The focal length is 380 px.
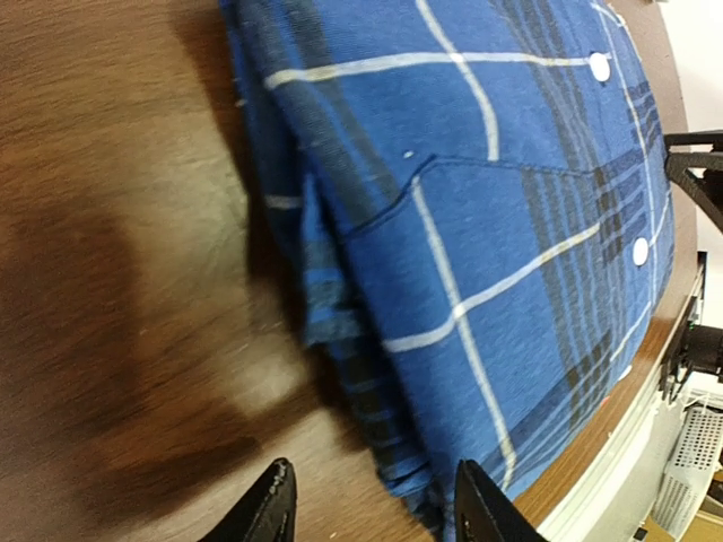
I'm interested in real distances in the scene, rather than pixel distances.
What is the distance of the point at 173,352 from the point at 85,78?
0.249 ft

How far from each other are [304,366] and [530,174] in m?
0.089

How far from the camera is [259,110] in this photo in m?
0.079

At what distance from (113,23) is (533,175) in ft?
0.419

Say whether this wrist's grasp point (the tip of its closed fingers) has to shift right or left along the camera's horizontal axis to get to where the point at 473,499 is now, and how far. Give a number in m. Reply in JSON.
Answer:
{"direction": "right", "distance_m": 0.022}

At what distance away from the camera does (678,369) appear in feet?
1.287

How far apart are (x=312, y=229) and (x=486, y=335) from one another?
0.177 ft

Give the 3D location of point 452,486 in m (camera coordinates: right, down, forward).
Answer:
(0.025, 0.062, 0.103)

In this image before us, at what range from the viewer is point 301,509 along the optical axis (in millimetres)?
115

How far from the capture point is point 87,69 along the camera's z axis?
2.65 inches

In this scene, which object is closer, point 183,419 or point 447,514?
point 183,419

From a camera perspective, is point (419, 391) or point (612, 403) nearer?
point (419, 391)

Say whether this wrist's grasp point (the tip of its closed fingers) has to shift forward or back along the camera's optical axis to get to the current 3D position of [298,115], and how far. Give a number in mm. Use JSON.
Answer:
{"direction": "back", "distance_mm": 21}

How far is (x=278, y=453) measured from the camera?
10.9cm

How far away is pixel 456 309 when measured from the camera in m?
0.092

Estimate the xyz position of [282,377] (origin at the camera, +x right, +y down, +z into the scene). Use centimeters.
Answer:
(-2.6, 2.8, 10.8)

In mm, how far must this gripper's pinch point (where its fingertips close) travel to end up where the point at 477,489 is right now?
30

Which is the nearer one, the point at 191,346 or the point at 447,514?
the point at 191,346

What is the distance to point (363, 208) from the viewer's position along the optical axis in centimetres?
7.9

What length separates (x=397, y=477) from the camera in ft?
0.354

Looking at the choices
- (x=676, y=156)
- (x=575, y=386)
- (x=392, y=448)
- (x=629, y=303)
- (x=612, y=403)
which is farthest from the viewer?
(x=612, y=403)

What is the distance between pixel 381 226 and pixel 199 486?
9.2 centimetres

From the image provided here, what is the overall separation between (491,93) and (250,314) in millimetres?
91

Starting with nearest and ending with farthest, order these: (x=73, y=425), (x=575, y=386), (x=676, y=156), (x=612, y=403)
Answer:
(x=73, y=425), (x=575, y=386), (x=676, y=156), (x=612, y=403)

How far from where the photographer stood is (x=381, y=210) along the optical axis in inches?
3.13

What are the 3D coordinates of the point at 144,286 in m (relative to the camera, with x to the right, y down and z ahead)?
(-0.057, 0.001, 0.084)

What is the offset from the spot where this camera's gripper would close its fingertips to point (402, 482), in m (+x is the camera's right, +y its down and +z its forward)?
(0.009, 0.010, 0.016)
